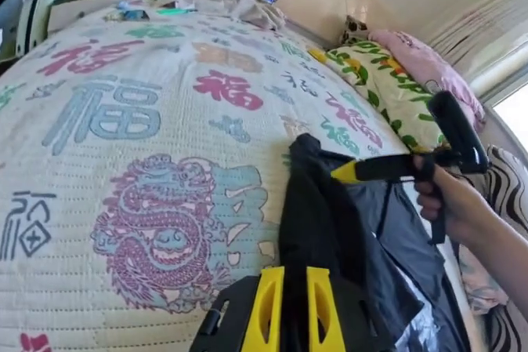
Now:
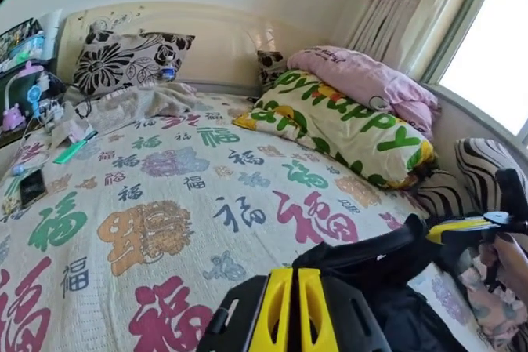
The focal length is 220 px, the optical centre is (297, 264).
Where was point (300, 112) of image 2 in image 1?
[365, 69]
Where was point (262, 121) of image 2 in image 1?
[332, 60]
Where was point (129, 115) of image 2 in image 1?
[227, 11]
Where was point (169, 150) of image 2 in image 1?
[254, 40]
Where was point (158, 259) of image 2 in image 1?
[232, 69]
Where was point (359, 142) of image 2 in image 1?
[405, 107]
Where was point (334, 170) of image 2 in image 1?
[377, 117]
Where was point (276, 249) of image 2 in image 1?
[319, 109]
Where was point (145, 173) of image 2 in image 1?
[233, 40]
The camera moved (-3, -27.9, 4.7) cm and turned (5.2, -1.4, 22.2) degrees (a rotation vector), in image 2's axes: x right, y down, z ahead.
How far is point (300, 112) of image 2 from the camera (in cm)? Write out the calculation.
In image 1: (365, 69)
Lens distortion: too large to triangulate
Depth by eye ≈ 83.3 cm
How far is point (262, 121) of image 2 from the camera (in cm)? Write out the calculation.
In image 1: (332, 60)
Lens distortion: too large to triangulate
Depth by eye ≈ 78.6 cm
